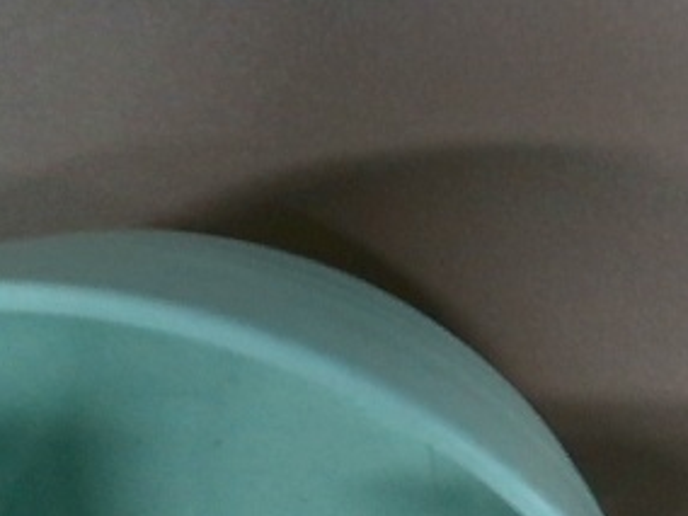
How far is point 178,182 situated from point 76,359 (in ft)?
0.118

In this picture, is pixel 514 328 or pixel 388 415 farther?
pixel 514 328

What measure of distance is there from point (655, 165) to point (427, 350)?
0.144 feet

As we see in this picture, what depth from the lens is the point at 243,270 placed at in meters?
0.119

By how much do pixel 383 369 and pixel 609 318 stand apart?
54mm

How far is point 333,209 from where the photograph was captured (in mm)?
149

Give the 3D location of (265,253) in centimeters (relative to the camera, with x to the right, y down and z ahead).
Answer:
(-1.0, 0.0, 13.2)

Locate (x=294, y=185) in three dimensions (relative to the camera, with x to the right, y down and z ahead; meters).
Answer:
(-0.007, -0.011, 0.148)

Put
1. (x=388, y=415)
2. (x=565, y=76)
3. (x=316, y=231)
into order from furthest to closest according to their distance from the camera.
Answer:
(x=316, y=231)
(x=565, y=76)
(x=388, y=415)

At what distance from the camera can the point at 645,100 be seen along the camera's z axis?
0.424 feet

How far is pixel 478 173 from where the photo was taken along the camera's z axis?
14.1cm

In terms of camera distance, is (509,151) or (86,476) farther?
(86,476)

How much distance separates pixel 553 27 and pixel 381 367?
0.054 metres

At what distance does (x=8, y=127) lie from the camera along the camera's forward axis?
15.3 centimetres

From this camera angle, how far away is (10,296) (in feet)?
0.345

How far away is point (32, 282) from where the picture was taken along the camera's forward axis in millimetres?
106

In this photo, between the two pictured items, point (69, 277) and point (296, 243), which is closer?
point (69, 277)

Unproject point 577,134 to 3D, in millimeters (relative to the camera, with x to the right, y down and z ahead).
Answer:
(34, -18, 134)

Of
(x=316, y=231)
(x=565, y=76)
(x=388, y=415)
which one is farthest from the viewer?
(x=316, y=231)

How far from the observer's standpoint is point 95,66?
0.478ft

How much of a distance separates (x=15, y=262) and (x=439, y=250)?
0.202 ft

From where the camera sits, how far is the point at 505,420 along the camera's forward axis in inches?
4.70

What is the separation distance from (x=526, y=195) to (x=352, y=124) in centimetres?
2.8
